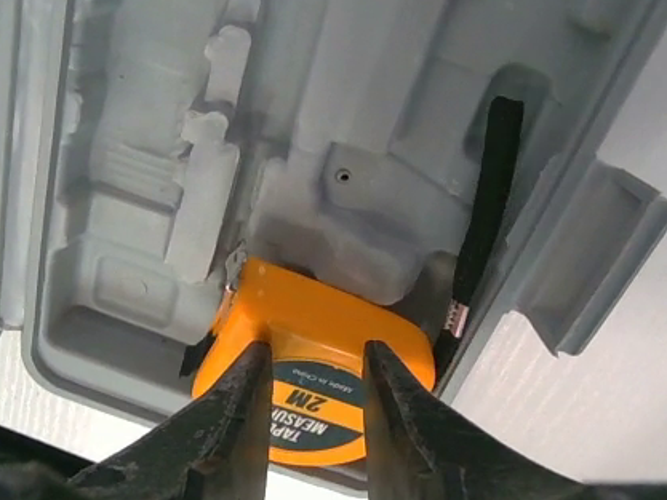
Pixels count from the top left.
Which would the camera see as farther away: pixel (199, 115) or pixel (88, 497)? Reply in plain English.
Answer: My answer is pixel (199, 115).
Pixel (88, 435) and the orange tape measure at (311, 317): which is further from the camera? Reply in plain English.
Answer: Pixel (88, 435) is more distant.
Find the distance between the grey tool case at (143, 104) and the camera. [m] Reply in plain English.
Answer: Close to 0.162 metres.
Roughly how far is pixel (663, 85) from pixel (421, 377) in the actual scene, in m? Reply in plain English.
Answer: About 0.091 metres apart.
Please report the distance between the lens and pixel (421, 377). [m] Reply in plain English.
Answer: Roughly 0.157 metres from the viewpoint.
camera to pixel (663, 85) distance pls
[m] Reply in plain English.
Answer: 0.151 metres.
